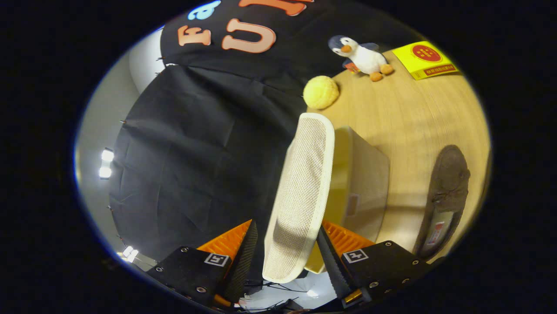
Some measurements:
Where along the depth axis is the point at (x=196, y=138), counting from the camera? Answer in cm. -> Approximately 78.6 centimetres
How far from the camera would you say the point at (x=276, y=168) is? Answer in cm. -> Approximately 100.9 centimetres
Tell me the distance from the viewpoint to the point at (x=333, y=257). Answer in cm. -> Approximately 7.0 centimetres
Is the point at (x=243, y=208) more remote from the camera than the point at (x=372, y=108)? -> Yes
Tell me which of the point at (x=215, y=160) and the point at (x=364, y=250) is more distant from the lens. -> The point at (x=215, y=160)
